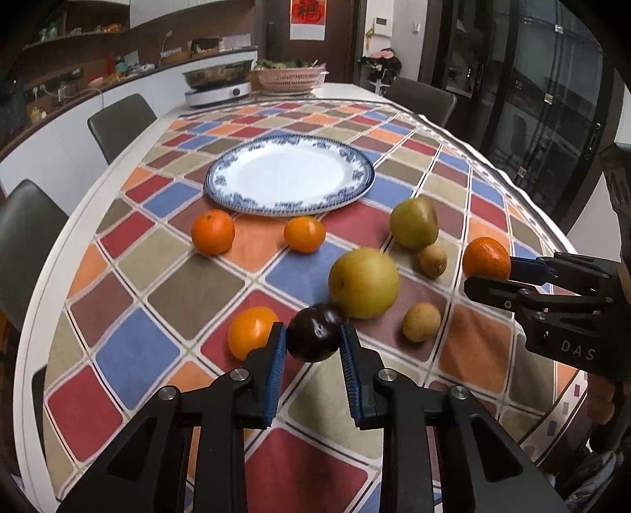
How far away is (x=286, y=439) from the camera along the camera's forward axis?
0.12 meters

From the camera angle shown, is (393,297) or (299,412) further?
(393,297)

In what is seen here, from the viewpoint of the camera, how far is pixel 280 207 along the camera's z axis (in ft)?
0.77

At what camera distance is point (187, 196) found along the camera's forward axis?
0.27 metres

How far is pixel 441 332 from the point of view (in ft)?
0.54

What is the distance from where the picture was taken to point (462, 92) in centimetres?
146.4

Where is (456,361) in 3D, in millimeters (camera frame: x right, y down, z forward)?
(107, 70, 148)

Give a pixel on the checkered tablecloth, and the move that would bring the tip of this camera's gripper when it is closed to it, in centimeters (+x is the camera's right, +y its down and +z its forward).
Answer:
(178, 292), offset (-11.3, -1.5, 5.0)

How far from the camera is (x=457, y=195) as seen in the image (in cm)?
29.5

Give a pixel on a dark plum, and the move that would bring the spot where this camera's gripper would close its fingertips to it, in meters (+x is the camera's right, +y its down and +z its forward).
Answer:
(314, 335), offset (0.001, -0.004, -0.022)

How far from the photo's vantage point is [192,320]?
165mm

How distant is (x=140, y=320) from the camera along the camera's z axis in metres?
0.16

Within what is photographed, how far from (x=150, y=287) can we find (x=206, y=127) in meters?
0.46

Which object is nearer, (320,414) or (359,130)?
(320,414)

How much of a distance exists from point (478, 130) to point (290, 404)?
71.43 inches

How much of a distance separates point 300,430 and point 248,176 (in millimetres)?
282

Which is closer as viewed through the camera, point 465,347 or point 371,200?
point 465,347

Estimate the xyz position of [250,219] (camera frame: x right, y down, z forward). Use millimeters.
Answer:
(-63, -49, 239)

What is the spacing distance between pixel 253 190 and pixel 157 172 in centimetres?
20.6
